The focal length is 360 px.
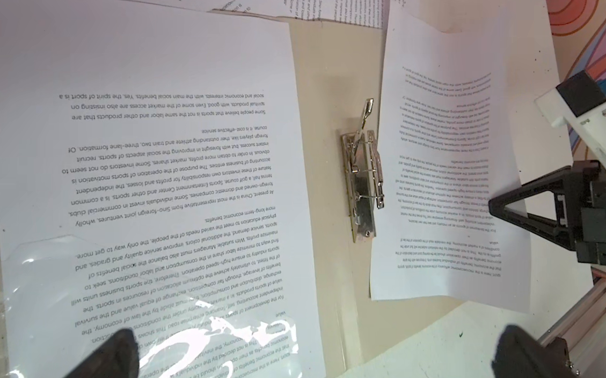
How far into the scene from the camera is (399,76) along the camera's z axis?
1.301 feet

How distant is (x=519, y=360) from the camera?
3.28 inches

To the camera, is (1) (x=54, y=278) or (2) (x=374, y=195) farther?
(2) (x=374, y=195)

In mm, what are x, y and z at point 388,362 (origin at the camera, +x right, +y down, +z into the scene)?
(87, 160, 379)

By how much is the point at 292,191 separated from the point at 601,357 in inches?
26.15

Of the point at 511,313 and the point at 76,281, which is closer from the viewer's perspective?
the point at 76,281

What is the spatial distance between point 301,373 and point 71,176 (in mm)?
232

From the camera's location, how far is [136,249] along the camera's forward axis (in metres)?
0.257

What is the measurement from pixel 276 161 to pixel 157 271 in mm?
121

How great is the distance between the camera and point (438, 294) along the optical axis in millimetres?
421

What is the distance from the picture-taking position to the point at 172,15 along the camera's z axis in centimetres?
26.7

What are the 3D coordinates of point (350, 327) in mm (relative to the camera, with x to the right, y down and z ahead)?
(45, 120, 354)

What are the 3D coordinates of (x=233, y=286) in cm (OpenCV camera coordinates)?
(-5.4, 7.0, 29.3)

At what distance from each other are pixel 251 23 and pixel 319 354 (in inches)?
10.93

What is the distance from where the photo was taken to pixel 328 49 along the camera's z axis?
34.5cm

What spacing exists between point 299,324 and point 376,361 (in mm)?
100

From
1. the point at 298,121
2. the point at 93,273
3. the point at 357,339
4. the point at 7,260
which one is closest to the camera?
the point at 7,260

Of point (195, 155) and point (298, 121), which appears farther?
point (298, 121)

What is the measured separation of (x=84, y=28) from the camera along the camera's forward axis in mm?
238

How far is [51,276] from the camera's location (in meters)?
0.232

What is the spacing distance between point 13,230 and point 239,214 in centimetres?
14.2

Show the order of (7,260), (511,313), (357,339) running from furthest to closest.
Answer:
(511,313) > (357,339) > (7,260)

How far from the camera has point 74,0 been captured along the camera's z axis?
23.5 centimetres
